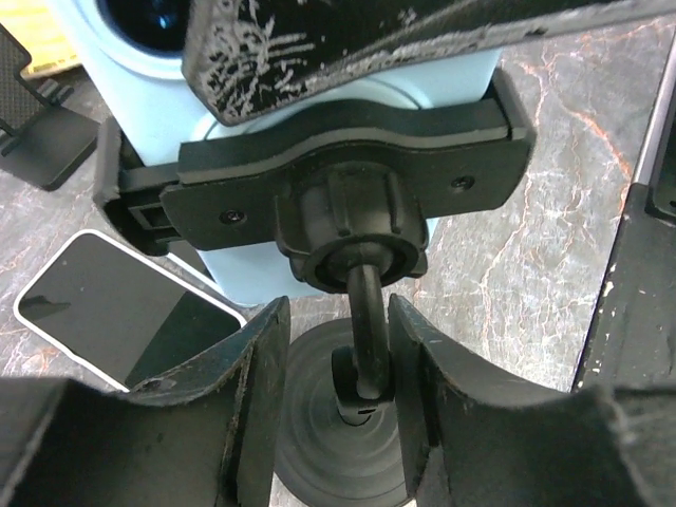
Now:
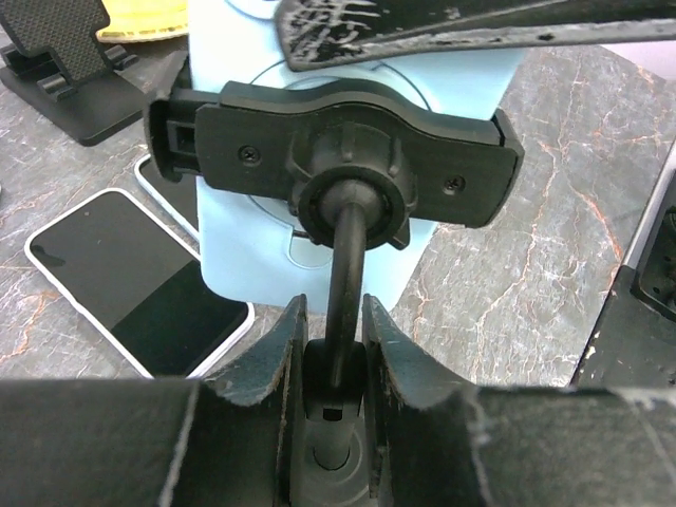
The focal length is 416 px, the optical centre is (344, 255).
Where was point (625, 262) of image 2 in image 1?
[636, 179]
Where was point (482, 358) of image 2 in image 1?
[491, 320]
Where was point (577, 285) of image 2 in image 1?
[584, 218]
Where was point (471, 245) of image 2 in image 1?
hidden
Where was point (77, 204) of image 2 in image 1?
[55, 253]
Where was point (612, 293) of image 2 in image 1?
[624, 217]
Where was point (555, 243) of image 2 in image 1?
[553, 176]
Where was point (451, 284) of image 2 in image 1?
[447, 248]
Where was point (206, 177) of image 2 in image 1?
moved
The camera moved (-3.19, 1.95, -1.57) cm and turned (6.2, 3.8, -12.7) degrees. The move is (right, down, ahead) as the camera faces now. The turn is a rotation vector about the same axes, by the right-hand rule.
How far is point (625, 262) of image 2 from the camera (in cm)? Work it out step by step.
In image 1: (636, 179)
Lens distortion: small
Corrected for the turn = (636, 179) rotated by (-6.2, -3.8, 12.7) degrees = (599, 286)
Disparity in x = 599 − 625 = -26 px
Pixels from centre = 599 − 344 = 255 px
Depth = (focal length × move right − pixels from centre × move ahead) / disparity = (416 × (-3.19) − 255 × (-1.57)) / (-26) = (-1327.04 − (-400.35)) / (-26) = -926.69 / (-26) = 35.6 cm
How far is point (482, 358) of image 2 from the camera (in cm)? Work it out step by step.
In image 1: (491, 320)
Lens distortion: small
Corrected for the turn = (491, 320) rotated by (-6.2, -3.8, 12.7) degrees = (441, 393)
Disparity in x = 441 − 482 = -41 px
Pixels from centre = 441 − 344 = 97 px
Depth = (focal length × move right − pixels from centre × move ahead) / disparity = (416 × (-3.19) − 97 × (-1.57)) / (-41) = (-1327.04 − (-152.29)) / (-41) = -1174.75 / (-41) = 28.7 cm
